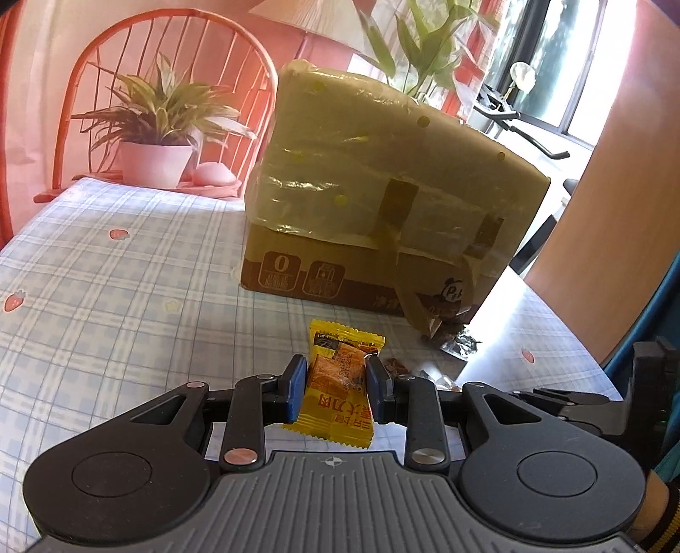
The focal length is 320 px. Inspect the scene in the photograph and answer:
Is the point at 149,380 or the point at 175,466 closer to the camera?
the point at 175,466

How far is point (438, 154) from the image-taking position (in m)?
0.243

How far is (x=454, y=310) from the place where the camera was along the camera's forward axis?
36.8 centimetres

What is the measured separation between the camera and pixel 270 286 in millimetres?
312

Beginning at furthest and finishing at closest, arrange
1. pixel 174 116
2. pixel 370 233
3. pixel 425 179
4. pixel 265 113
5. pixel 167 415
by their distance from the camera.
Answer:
pixel 265 113
pixel 174 116
pixel 370 233
pixel 425 179
pixel 167 415

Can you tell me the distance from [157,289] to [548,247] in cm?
77.1

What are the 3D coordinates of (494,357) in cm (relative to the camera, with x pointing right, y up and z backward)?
(20.3, -8.9, -35.6)

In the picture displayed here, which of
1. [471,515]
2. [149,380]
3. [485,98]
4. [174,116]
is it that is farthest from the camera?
[485,98]

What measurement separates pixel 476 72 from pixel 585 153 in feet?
2.658

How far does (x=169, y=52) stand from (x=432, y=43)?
0.543 metres

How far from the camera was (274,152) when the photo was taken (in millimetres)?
234

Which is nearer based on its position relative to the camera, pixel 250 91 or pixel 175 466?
pixel 175 466

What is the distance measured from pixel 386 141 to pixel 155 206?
33.6 cm

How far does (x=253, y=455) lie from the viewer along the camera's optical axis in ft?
0.197

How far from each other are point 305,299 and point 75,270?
0.251 m

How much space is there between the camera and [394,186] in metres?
0.259

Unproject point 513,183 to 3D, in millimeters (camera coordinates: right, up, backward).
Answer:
(181, 103, -270)

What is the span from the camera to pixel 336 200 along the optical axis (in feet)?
0.860

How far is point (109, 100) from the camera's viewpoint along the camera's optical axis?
0.357 m

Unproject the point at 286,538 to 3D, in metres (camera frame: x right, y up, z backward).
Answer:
(-0.007, -0.040, -0.039)

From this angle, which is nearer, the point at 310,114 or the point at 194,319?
the point at 310,114

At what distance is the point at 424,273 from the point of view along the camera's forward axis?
1.053ft

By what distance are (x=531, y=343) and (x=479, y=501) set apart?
464mm
